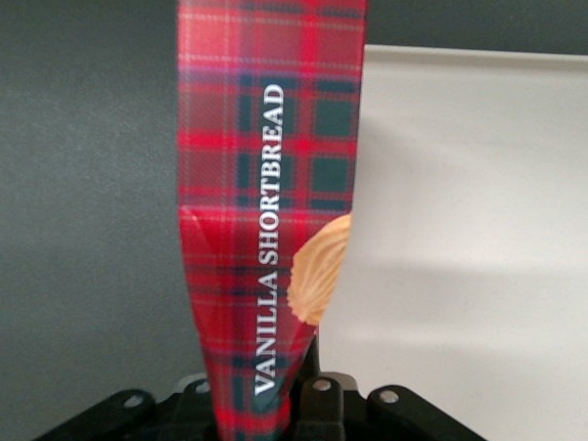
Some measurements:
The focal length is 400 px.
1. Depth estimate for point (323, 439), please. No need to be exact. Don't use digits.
Nine centimetres.
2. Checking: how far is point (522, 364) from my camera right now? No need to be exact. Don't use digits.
Twenty-three centimetres.
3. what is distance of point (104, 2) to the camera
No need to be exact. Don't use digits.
Twenty-two centimetres.
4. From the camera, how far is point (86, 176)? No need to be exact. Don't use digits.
Twenty-one centimetres.
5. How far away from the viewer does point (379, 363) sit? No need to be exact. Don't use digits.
Twenty-three centimetres.
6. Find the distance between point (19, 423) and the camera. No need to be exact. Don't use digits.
Twenty-one centimetres.
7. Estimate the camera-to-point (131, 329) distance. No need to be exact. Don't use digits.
Twenty-two centimetres.
